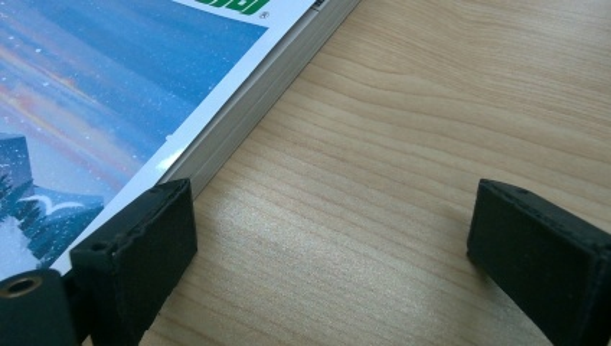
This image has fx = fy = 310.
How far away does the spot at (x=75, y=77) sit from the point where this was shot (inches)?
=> 4.3
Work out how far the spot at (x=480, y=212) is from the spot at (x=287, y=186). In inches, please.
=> 2.3
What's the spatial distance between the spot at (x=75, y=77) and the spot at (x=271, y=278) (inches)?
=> 3.8
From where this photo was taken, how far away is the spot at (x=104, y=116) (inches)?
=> 3.9
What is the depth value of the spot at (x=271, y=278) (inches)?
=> 3.7
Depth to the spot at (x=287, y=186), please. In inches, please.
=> 4.3
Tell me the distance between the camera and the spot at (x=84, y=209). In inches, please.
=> 3.3
